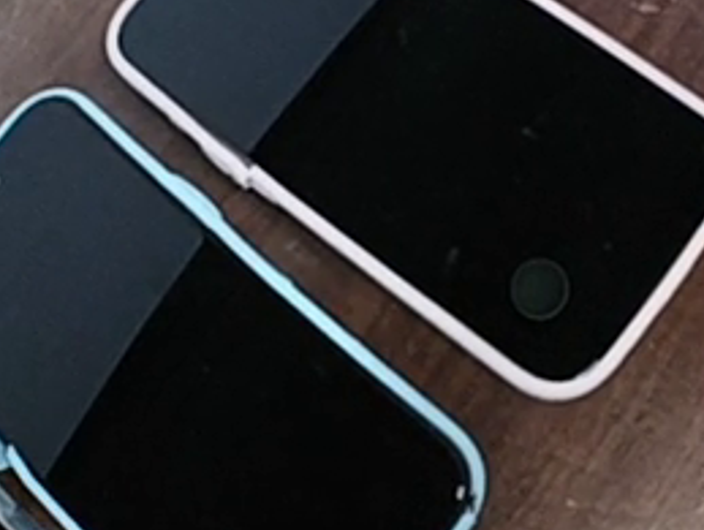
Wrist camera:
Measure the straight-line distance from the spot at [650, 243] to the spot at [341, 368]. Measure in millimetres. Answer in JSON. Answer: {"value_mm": 71}
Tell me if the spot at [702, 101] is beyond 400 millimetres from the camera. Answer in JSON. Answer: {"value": false}
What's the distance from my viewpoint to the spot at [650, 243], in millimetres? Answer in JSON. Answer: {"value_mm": 186}
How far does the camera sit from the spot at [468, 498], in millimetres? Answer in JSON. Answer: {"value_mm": 181}
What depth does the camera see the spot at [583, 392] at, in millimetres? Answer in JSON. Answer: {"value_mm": 192}
